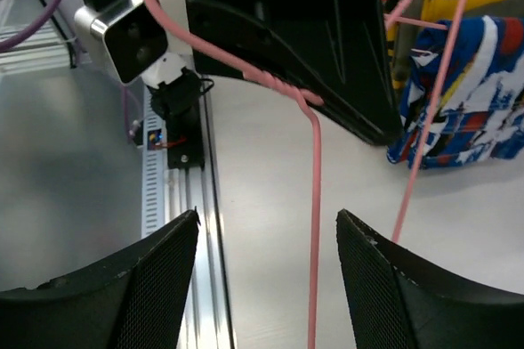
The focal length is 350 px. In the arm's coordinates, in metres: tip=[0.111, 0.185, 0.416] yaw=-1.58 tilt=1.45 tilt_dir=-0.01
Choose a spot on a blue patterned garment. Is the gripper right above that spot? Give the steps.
Blue patterned garment: pixel (500, 91)
Where the gripper would land: (276, 342)
Offset right in the picture ≈ 0.288 m
Offset up in the picture ≈ 0.256 m
Picture right, in the arm's axes = (cos(yaw), sin(yaw)) = (cos(-1.58), sin(-1.58)) = (-0.009, -1.000)
Picture up, in the arm's axes = (-sin(yaw), cos(yaw)) = (1.000, -0.009)
Move = offset right × picture right + offset up × picture up = 0.288 × (-0.009, -1.000) + 0.256 × (1.000, -0.009) = (0.253, -0.290) m
Goal = tip + move = (0.111, 0.185) + (0.253, -0.290) = (0.364, -0.105) m
Distance to move = √(0.253² + (-0.290)²) = 0.385 m
Lined up (within 0.02 m)? 0.385 ≥ 0.02, so no
